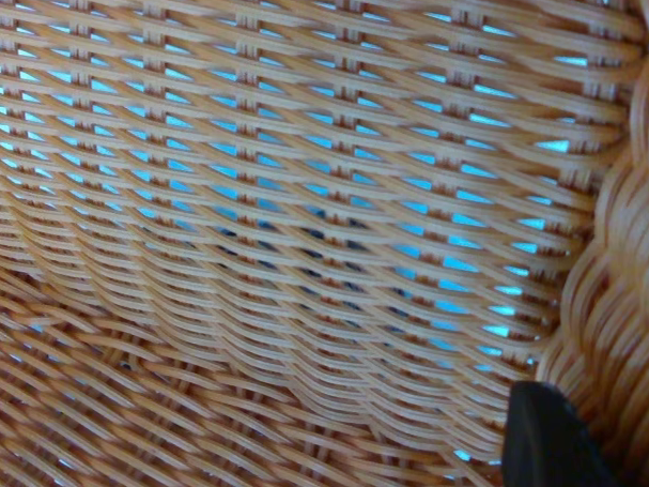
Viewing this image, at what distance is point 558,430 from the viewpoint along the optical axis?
0.336 ft

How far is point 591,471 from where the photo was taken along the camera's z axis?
92mm

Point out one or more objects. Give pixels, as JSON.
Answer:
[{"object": "brown basket", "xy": [311, 200]}]

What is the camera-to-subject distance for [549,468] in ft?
0.30

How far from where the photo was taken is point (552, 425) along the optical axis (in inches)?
4.10
